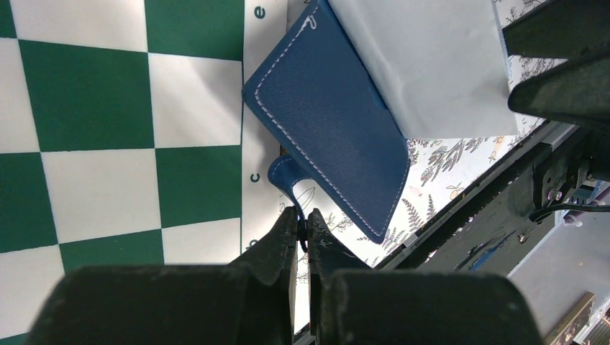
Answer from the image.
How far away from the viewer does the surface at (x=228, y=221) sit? 15.3 cm.
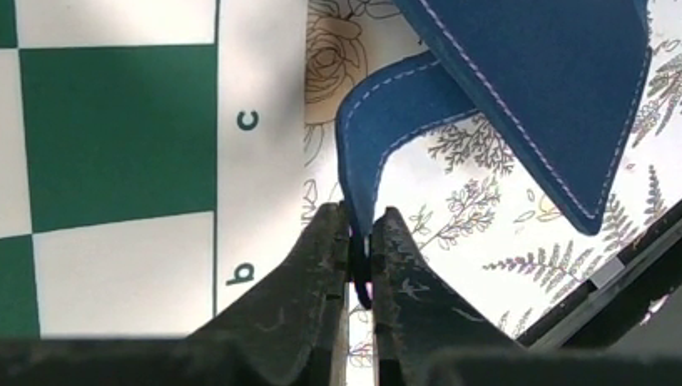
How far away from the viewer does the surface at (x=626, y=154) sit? 22.0 cm.
